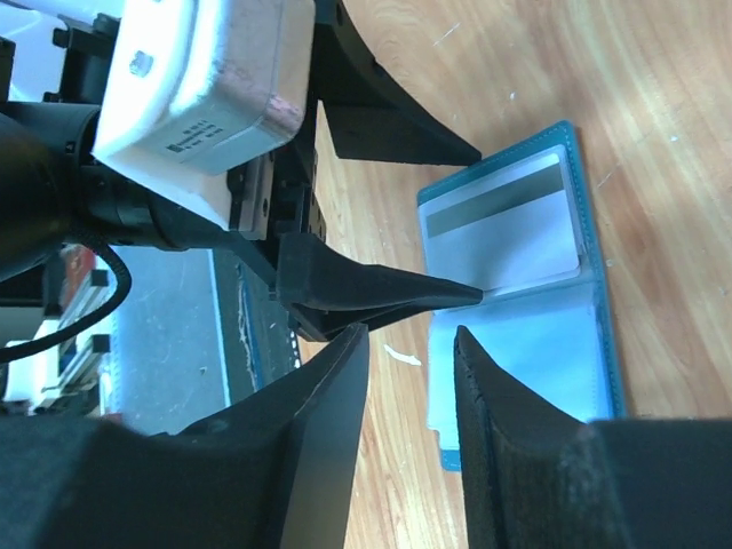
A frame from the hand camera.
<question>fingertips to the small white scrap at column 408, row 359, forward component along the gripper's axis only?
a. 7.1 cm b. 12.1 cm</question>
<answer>a</answer>
